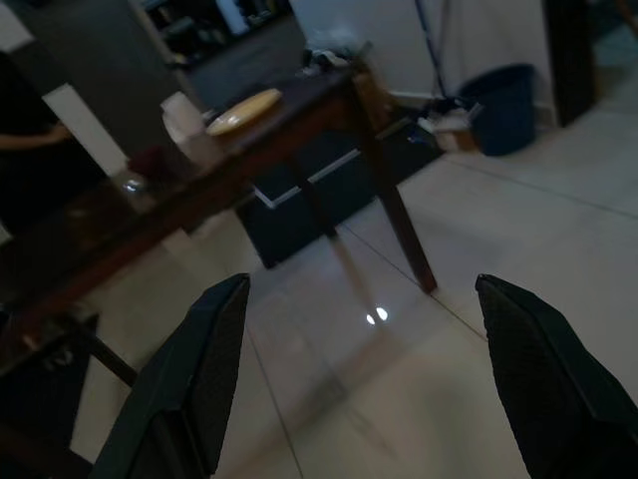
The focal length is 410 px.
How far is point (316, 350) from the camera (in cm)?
117.2
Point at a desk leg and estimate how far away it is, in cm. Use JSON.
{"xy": [371, 147], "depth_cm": 92.5}
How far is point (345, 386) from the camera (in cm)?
102.8
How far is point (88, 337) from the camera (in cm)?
126.6
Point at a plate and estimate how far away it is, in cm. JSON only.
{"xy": [242, 114], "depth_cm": 97.9}
